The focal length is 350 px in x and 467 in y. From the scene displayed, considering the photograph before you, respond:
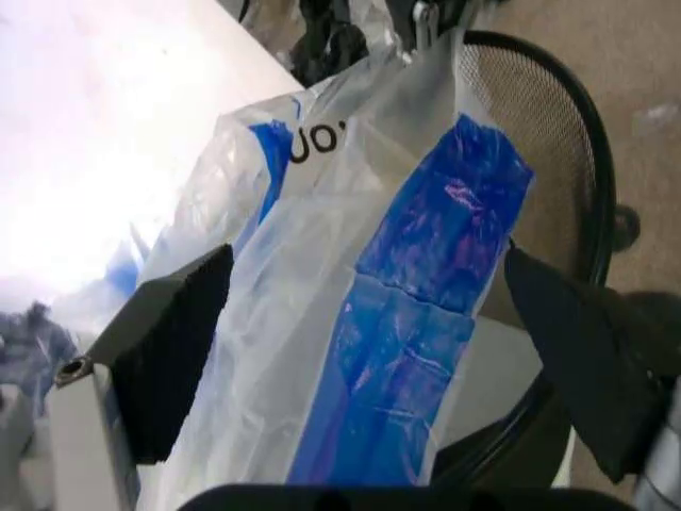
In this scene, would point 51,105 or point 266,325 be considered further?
point 51,105

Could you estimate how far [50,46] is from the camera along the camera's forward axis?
41.2cm

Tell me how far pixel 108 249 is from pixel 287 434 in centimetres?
33.8

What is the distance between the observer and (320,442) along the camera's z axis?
0.481 feet

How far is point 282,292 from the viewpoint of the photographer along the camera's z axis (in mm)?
178

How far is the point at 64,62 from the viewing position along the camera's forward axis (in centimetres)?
41.7

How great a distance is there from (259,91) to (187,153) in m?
0.182

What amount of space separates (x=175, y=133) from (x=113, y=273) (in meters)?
0.187

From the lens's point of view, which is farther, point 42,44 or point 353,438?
point 42,44

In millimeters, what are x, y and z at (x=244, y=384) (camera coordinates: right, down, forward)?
(-45, 45, 163)

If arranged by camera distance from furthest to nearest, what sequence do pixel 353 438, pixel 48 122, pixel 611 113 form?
1. pixel 611 113
2. pixel 48 122
3. pixel 353 438

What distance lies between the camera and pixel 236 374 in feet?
0.553

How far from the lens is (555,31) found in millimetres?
624

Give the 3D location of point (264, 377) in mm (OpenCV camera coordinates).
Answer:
(-35, 41, 160)

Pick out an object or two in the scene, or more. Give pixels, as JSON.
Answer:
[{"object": "bag", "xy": [415, 320]}]

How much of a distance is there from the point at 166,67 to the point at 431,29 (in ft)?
1.398

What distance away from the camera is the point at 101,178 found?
0.413 metres

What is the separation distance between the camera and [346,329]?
159mm
